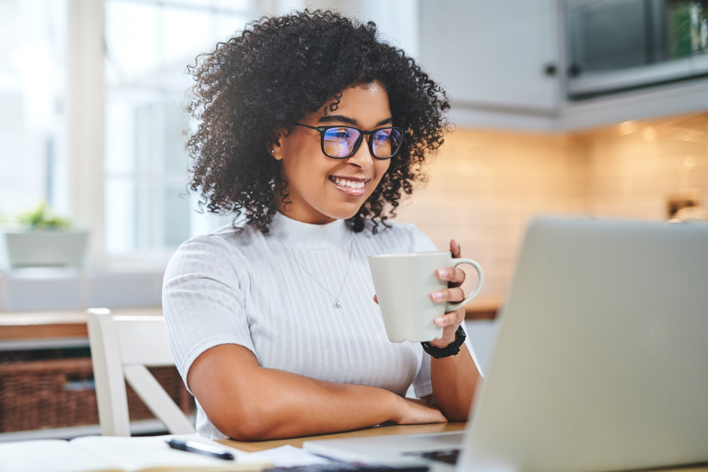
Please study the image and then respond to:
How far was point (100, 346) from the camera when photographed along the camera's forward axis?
1146mm

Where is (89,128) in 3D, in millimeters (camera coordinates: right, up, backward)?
(-992, 404, -2521)

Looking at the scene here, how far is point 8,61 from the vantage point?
2492mm

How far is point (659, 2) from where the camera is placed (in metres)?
2.34

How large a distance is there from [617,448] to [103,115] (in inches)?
92.2

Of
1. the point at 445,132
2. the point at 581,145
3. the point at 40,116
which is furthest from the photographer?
the point at 581,145

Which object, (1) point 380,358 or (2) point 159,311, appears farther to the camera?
(2) point 159,311

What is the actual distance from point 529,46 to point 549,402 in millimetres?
2326

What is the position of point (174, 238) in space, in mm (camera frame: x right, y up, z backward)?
(-720, -9, -2689)

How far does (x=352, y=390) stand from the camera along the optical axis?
3.17 feet

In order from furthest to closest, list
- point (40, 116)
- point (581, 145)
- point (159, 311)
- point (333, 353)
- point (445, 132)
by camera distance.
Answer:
1. point (581, 145)
2. point (40, 116)
3. point (159, 311)
4. point (445, 132)
5. point (333, 353)

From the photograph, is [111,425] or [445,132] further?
[445,132]

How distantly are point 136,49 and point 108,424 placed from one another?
1862 mm

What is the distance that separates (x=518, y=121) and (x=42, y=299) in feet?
6.18

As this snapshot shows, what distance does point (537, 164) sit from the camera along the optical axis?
121 inches

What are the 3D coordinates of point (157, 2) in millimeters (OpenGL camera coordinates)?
(-776, 923, -2654)

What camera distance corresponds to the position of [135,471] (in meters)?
0.60

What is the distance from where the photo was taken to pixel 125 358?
118 centimetres

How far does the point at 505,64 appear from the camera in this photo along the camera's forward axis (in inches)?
103

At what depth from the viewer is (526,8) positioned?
2668mm

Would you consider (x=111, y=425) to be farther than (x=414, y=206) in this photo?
No

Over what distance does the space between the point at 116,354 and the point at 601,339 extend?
2.80 feet

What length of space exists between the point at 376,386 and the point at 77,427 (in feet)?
3.64
